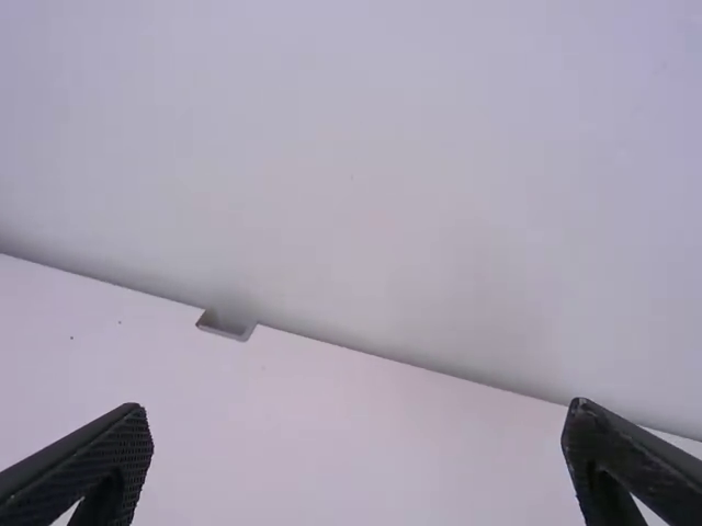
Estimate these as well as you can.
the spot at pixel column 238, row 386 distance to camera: 44 cm
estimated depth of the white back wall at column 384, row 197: 41 cm
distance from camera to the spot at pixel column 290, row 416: 42 cm
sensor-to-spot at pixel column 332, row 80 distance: 36 cm
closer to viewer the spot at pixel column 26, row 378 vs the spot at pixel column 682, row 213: the spot at pixel column 682, row 213
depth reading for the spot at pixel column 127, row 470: 9 cm
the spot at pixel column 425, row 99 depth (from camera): 35 cm
